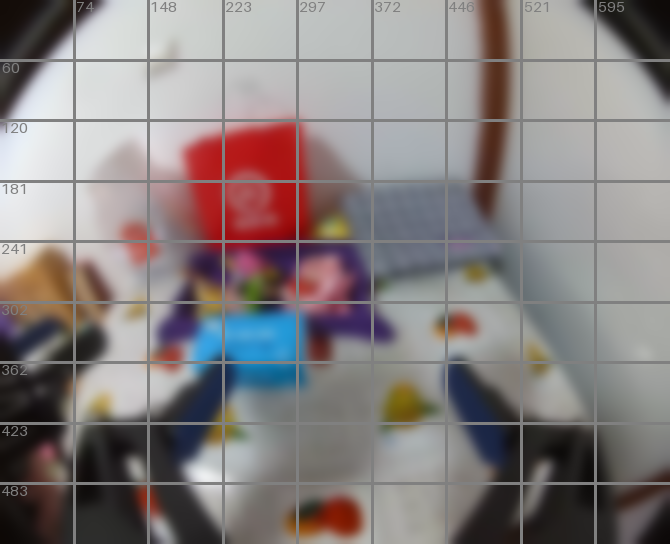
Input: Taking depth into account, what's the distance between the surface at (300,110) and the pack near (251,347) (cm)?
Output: 48.6
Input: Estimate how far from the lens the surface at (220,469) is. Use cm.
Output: 22.4
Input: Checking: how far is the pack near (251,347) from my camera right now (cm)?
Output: 30.1
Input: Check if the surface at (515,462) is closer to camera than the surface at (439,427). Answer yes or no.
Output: Yes.
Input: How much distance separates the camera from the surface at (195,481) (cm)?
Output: 20.7
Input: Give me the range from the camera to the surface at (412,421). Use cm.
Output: 27.8
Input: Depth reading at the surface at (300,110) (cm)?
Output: 46.6
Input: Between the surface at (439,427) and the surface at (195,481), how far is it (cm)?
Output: 31.2
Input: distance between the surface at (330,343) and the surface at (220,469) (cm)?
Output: 24.0
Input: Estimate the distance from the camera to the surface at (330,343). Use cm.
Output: 37.6
